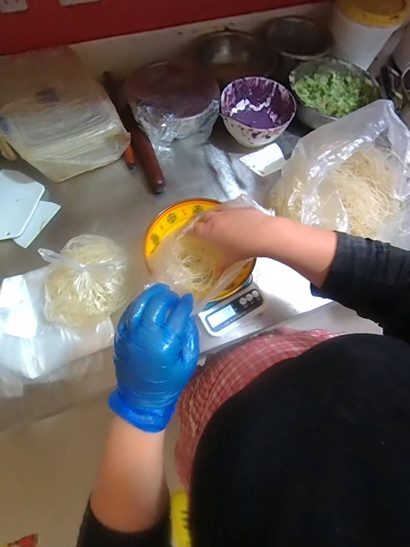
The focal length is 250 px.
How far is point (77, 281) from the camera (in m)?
0.386
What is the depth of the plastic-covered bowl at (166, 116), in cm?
63.3
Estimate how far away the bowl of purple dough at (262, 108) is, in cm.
64.1
